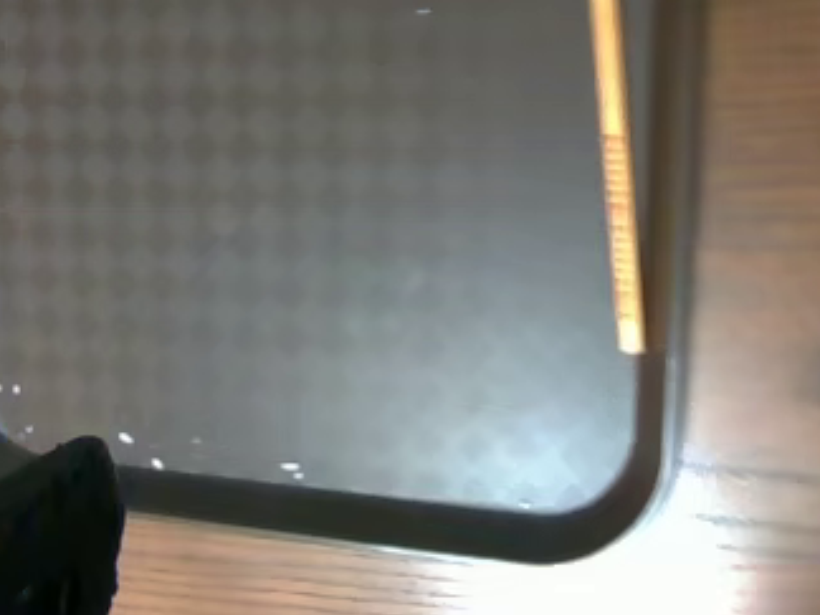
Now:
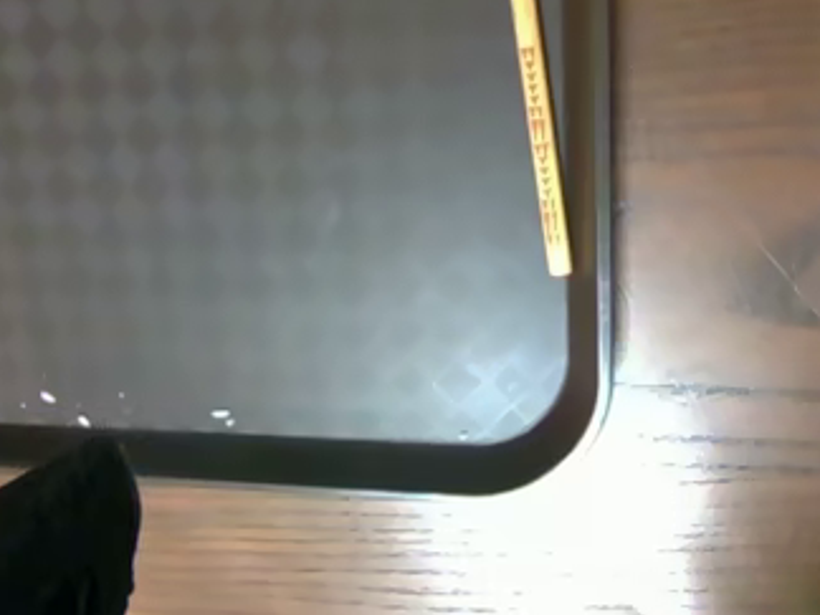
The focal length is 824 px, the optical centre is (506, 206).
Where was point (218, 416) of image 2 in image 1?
[288, 468]
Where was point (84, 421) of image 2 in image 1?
[158, 463]
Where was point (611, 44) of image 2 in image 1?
[690, 136]
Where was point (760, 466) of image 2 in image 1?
[818, 556]
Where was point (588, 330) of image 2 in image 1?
[655, 408]
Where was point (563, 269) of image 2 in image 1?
[634, 346]
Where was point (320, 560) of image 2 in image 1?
out of view
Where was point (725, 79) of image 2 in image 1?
[798, 175]
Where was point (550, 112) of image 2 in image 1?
[630, 196]
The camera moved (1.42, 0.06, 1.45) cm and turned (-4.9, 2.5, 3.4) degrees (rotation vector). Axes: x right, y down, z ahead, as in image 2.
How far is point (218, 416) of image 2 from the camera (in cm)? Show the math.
Match in image 1: (288, 468)
Lens distortion: small
With the camera's turn undone = (288, 468) rotated by (4.9, -2.5, -3.4) degrees = (269, 408)
Shift in x = 269 − 218 = 51 px
Pixels from centre = 269 − 506 = -237 px
Depth = (focal length × move right − pixels from centre × move ahead) ÷ shift = (824 × 1.42 − (-237) × 1.45) ÷ 51 = (1170.08 − (-343.65)) ÷ 51 = 1513.73 ÷ 51 = 29.7 cm
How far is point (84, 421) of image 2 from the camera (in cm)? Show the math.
Match in image 1: (158, 463)
Lens distortion: small
With the camera's turn undone = (158, 463) rotated by (4.9, -2.5, -3.4) degrees = (138, 413)
Shift in x = 138 − 84 = 54 px
Pixels from centre = 138 − 506 = -368 px
Depth = (focal length × move right − pixels from centre × move ahead) ÷ shift = (824 × 1.42 − (-368) × 1.45) ÷ 54 = (1170.08 − (-533.6)) ÷ 54 = 1703.68 ÷ 54 = 31.5 cm
